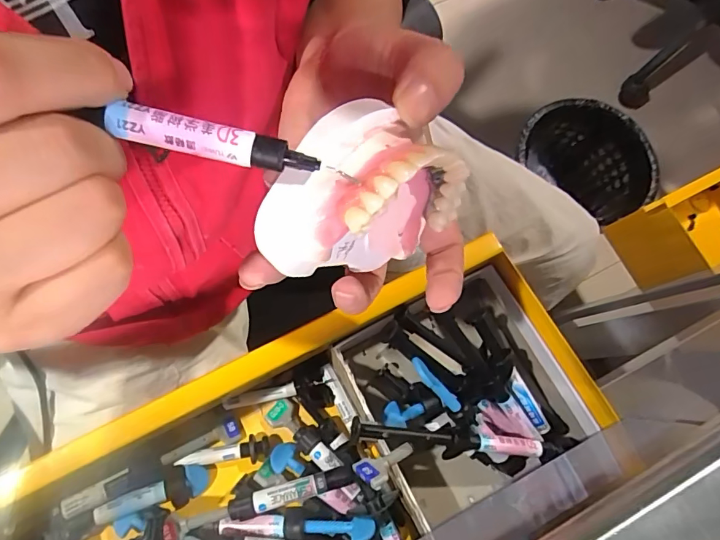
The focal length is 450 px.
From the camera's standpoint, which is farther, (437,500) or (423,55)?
(437,500)

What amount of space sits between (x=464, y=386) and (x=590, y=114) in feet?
2.650

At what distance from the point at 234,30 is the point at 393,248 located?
13.5 cm

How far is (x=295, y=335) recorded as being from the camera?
0.278 m

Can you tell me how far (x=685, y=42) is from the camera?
1154 millimetres

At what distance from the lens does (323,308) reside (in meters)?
0.564

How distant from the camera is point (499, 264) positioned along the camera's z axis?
1.031 ft

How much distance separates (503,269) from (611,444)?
0.123 m

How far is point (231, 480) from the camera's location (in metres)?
0.302

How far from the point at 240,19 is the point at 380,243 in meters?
0.132

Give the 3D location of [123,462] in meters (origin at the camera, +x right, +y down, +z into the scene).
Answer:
(-0.155, 0.126, 0.283)

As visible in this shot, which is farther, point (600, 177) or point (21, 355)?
point (600, 177)

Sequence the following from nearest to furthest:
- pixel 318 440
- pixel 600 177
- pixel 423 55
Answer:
pixel 423 55
pixel 318 440
pixel 600 177

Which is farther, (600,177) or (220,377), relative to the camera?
(600,177)

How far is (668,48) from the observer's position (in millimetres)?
1186

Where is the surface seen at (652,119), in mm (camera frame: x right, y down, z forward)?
(745, -385, 1200)

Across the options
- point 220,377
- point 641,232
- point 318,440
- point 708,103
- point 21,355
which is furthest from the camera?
point 708,103

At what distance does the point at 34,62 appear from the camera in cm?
10.1

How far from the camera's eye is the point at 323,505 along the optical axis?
0.292 meters

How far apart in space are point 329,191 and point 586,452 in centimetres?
25.6

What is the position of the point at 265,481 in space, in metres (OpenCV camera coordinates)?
(-0.062, 0.137, 0.287)

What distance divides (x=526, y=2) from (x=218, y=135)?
153.8 centimetres

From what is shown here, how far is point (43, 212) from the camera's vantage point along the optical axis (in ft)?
0.354
